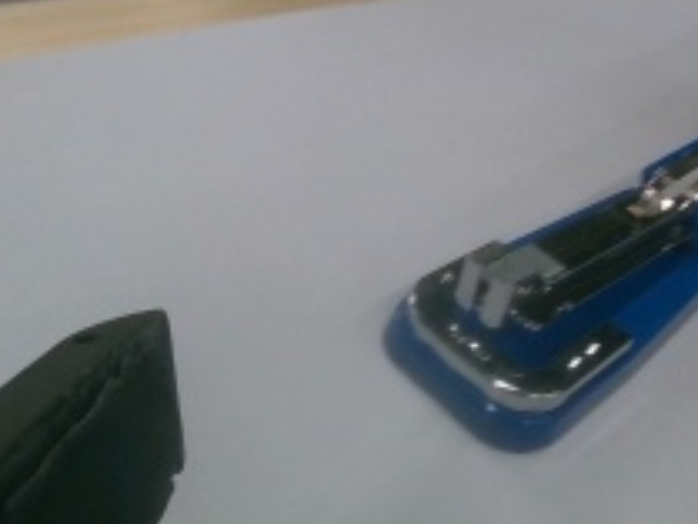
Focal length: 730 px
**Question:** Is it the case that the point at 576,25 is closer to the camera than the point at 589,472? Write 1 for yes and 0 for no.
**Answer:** 0

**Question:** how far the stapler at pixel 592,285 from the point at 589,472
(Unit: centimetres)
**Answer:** 5.2

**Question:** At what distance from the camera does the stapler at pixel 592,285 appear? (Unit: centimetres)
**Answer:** 19.7

